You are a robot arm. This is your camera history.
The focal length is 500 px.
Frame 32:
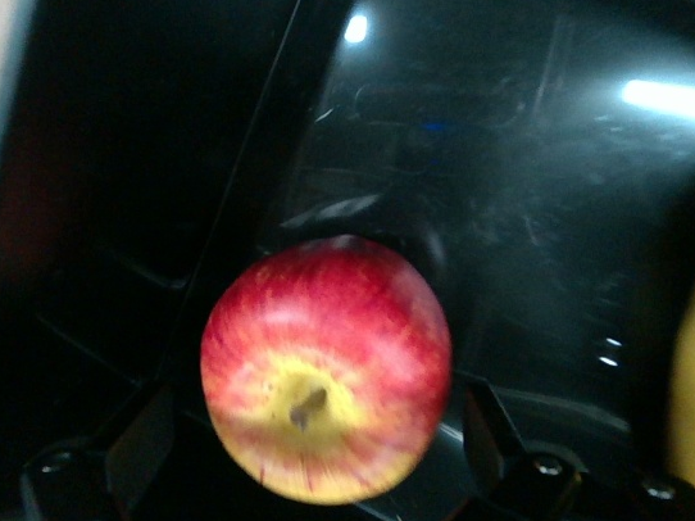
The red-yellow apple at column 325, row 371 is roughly 68 mm across.
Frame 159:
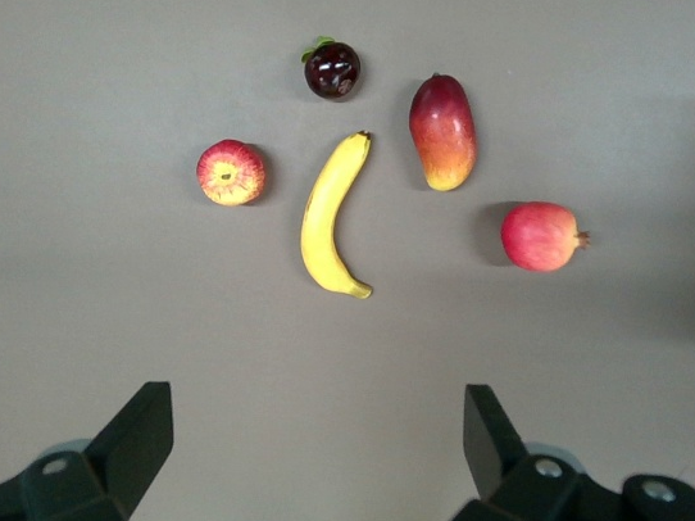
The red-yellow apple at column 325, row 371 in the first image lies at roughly 121 mm from the camera.
